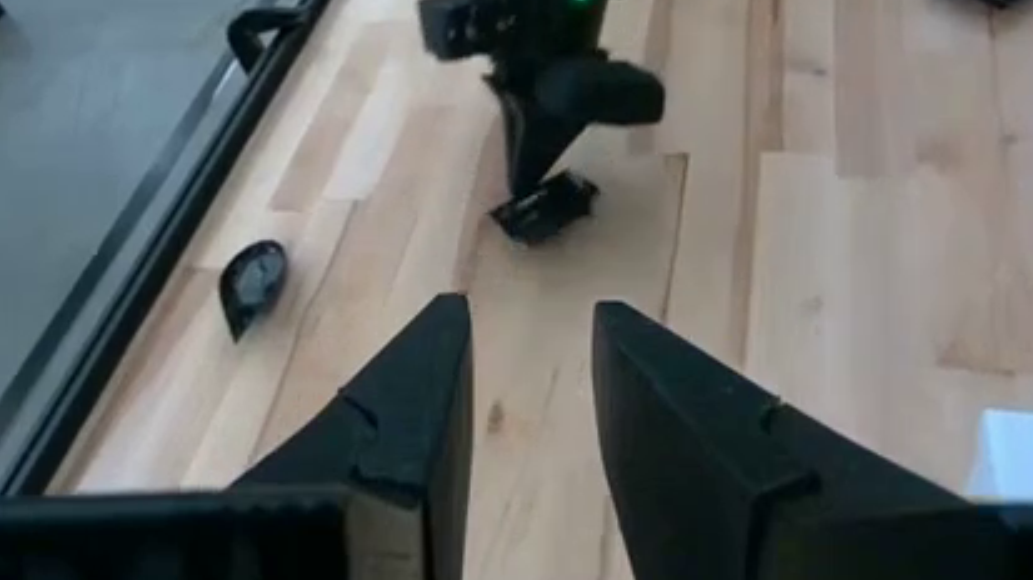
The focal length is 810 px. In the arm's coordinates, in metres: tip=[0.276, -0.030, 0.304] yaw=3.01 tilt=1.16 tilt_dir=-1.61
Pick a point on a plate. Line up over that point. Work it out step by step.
Plate: at (541, 206)
Where the gripper would land: below the image
Error right in the image: about -0.022 m
Error up in the image: about 0.295 m
Image right, in the arm's axes = (cos(yaw), sin(yaw)) = (cos(3.01), sin(3.01)) = (-0.991, 0.131)
Image up, in the arm's axes = (-sin(yaw), cos(yaw)) = (-0.131, -0.991)
Move = error right * image right + error up * image up = -0.022 * (-0.991, 0.131) + 0.295 * (-0.131, -0.991) = (-0.017, -0.295) m
New position = tip + move = (0.276, -0.030) + (-0.017, -0.295) = (0.259, -0.325) m
Length of the move = sqrt((-0.017)^2 + (-0.295)^2) = 0.295 m
Lined up to begin with (within 0.02 m)? 0.295 >= 0.02, so no
